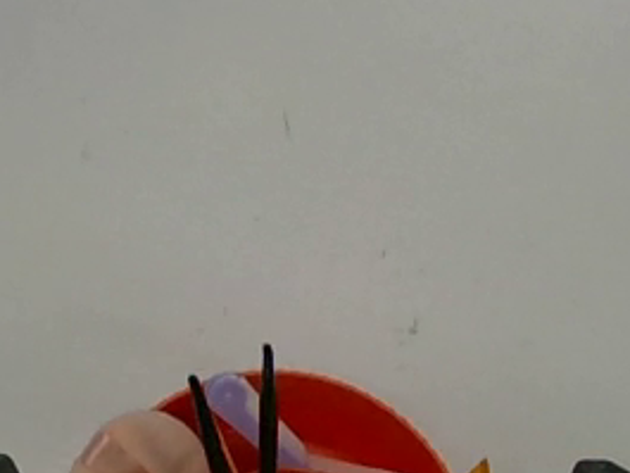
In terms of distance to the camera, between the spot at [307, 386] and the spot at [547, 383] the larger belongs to the spot at [547, 383].
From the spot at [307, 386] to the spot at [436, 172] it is 0.200 m.
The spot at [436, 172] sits 0.515 m from the camera.
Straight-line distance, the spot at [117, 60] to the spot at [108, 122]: 0.040 m.
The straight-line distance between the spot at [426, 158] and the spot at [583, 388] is 0.151 m.
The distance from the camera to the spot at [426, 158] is 0.519 m.
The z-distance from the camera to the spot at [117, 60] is 0.520 m.
